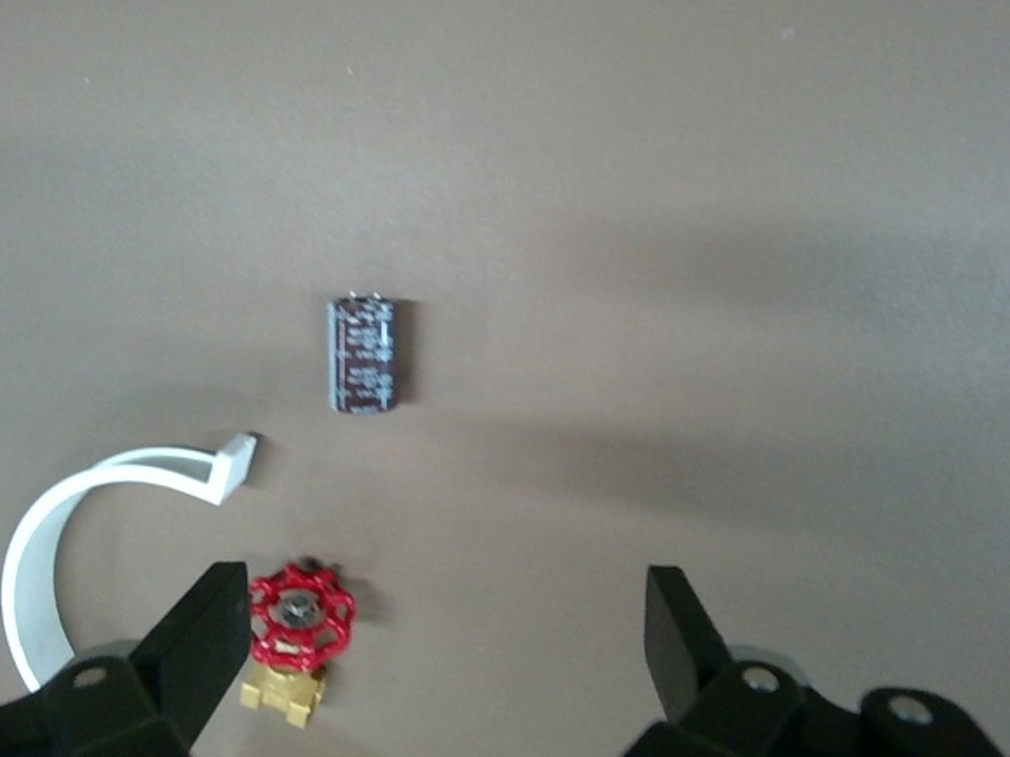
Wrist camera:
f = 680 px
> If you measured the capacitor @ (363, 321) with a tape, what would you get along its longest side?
0.048m.
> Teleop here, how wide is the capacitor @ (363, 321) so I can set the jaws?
0.026m.
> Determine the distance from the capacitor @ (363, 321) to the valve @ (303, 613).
0.132m.
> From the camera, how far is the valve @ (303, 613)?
0.294m.
